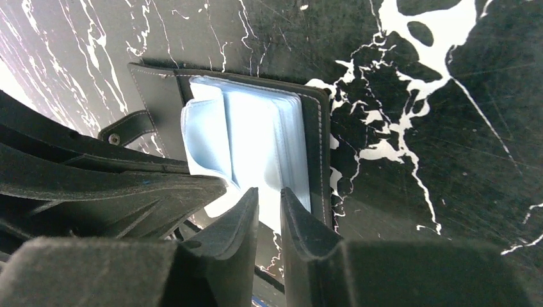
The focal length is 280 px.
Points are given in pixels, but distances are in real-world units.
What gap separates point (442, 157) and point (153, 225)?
149mm

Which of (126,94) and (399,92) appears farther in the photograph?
(126,94)

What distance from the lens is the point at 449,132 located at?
0.099m

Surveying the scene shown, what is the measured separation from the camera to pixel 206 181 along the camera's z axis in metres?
0.160

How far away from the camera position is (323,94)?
121 mm

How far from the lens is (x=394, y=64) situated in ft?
0.320

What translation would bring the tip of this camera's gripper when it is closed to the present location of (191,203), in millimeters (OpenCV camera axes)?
(-39, 10, 14)

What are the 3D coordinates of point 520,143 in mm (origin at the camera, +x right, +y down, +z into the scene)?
(79, -4, 88)

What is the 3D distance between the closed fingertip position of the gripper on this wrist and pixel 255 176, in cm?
1.1

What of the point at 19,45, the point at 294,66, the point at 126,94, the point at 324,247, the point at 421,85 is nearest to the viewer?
the point at 324,247

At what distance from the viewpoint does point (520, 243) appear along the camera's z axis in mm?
106

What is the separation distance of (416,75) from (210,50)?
0.102 m

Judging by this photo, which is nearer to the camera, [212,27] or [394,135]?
[394,135]

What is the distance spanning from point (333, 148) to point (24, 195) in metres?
0.126

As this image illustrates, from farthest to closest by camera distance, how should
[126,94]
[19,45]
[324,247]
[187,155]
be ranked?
[19,45] → [126,94] → [187,155] → [324,247]

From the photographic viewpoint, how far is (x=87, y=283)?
30 mm

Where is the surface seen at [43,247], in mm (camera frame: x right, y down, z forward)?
(-27, 11, 33)

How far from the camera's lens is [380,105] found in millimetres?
109

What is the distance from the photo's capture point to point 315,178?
152mm

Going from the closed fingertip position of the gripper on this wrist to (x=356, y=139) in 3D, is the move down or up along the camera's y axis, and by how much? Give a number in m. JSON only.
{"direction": "up", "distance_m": 0.025}

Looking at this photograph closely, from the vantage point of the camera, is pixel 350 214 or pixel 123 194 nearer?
pixel 123 194

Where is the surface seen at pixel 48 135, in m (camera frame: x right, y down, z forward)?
(-0.100, -0.009, 0.123)

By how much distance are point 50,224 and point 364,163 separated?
0.144 meters

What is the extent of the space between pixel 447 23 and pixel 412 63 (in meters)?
0.015

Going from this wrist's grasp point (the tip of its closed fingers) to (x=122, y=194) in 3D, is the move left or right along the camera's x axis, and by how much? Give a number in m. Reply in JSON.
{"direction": "left", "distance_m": 0.062}

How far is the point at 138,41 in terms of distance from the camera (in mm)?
185

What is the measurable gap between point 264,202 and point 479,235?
107 mm
